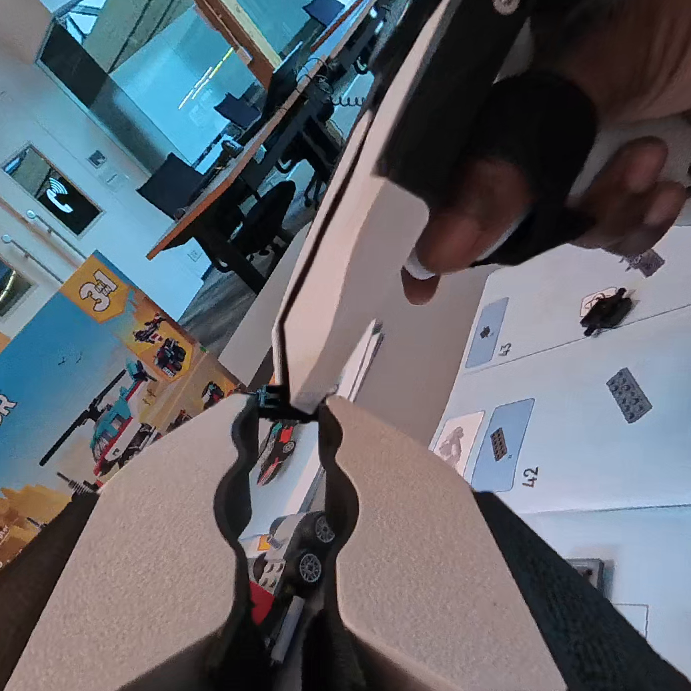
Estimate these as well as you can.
Q: Estimate the camera's range to pixel x=439, y=25. Reply in plain English.
A: 12.2 cm.
Q: Depth to pixel x=243, y=593, please. Reply in plain English.
A: That's 6.9 cm.
Q: What's the 3D distance pixel x=29, y=260 to pixel x=243, y=593? Reply in plain English.
A: Looks like 532.4 cm.
Q: how far pixel x=251, y=362 from pixel x=387, y=583
Reply in plain English.
A: Roughly 54.7 cm.
Q: Pixel x=251, y=362 vs pixel x=610, y=459, which is nearer the lens? Reply in plain English.
A: Pixel x=610, y=459 is closer to the camera.
Q: Could you check if pixel x=133, y=412 is closer to the camera than 21 cm? (Y/N)
A: N.
Q: What's the spatial distance between pixel x=133, y=412 and pixel x=610, y=459? Reply in plain English.
A: Roughly 31.9 cm in a straight line.
Q: Is pixel x=387, y=583 nearer than 3 cm to the camera or not? (Y/N)
A: N.
